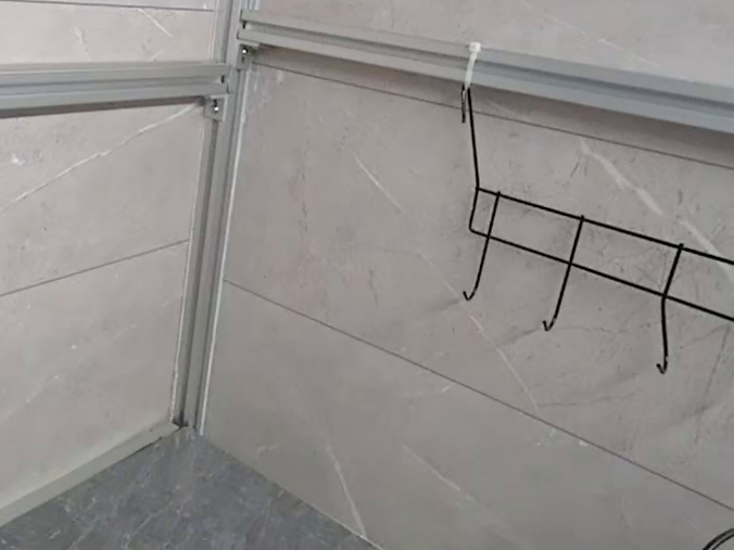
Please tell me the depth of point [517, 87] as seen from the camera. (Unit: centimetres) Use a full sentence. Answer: Point [517, 87] appears at a camera distance of 68.8 centimetres.
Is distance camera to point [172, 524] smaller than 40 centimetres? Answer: No.
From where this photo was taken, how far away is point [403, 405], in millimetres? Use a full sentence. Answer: Seen from the camera, point [403, 405] lies at a depth of 831 millimetres.
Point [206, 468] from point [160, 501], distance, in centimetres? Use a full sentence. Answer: A straight line from point [206, 468] to point [160, 501] would be 9.0 centimetres long.
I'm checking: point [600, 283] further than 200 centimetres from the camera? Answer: No.
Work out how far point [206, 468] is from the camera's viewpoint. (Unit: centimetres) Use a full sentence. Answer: The estimated depth of point [206, 468] from the camera is 85.9 centimetres.
